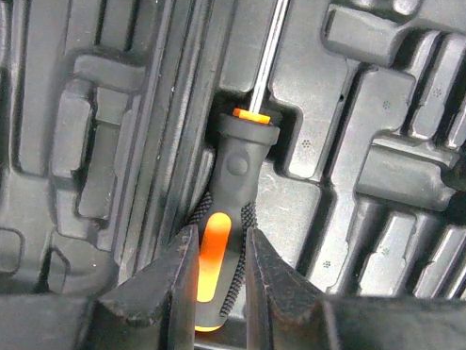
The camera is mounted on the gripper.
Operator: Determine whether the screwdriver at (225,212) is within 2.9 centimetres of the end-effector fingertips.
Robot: Yes.
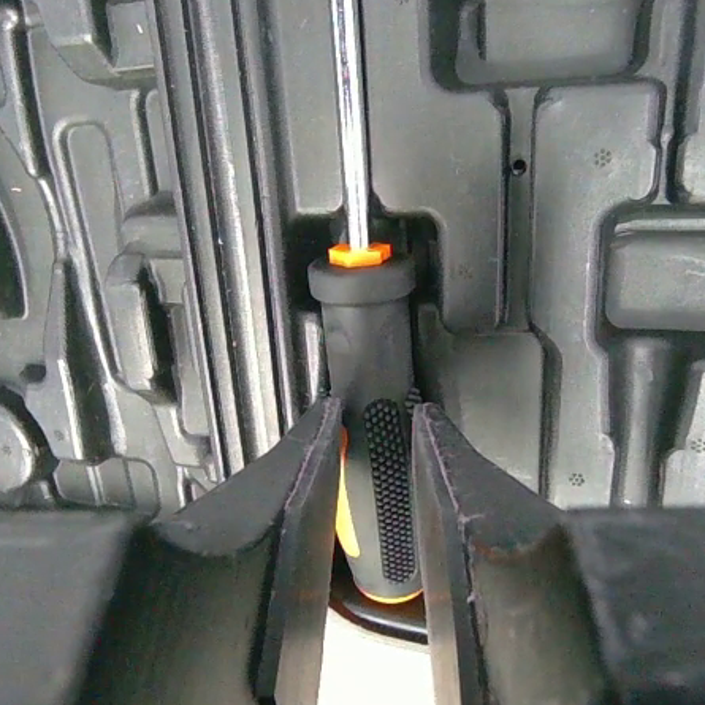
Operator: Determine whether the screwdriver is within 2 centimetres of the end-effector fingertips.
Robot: No.
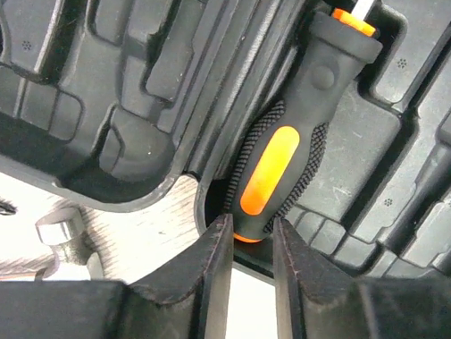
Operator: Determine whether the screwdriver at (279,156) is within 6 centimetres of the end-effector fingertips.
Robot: Yes.
